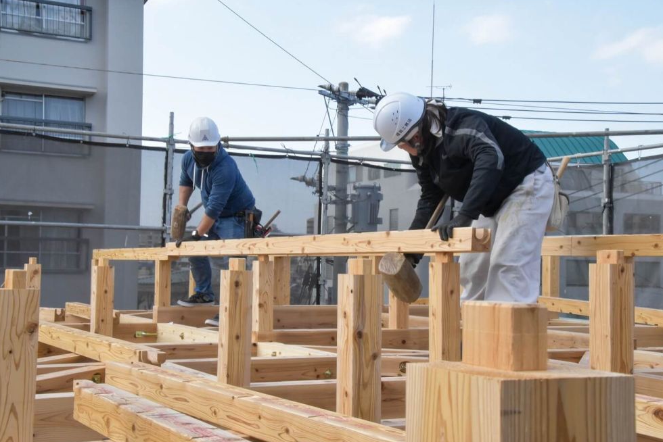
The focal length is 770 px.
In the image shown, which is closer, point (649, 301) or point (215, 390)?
point (215, 390)

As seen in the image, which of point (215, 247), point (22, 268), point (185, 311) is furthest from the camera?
point (22, 268)

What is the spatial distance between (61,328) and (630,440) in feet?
15.9

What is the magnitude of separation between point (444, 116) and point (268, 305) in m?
1.98

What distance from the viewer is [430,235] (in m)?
3.15

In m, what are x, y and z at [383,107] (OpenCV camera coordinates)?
(0.28, -0.62, 4.20)

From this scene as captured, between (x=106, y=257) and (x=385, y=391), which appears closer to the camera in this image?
(x=385, y=391)

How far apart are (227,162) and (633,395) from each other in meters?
6.34

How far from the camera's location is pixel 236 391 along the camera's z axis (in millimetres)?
2842

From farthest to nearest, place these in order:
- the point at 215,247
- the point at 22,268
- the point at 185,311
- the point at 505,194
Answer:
the point at 22,268 > the point at 185,311 > the point at 215,247 > the point at 505,194

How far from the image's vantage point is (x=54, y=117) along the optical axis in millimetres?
18184

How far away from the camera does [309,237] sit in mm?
3838

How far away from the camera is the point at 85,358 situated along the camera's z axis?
17.0 ft

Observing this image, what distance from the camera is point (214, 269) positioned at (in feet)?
33.2

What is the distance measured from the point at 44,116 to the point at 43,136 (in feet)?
31.1

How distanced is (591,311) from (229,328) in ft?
5.34

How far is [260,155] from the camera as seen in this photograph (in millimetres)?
10313

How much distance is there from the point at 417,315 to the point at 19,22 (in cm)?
1401

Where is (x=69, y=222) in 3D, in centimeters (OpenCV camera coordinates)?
(-325, 1, 954)

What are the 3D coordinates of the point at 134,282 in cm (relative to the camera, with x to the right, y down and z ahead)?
(-255, 80, 997)

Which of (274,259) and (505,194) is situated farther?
(274,259)

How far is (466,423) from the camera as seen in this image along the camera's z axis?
95 cm

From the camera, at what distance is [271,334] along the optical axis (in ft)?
17.6
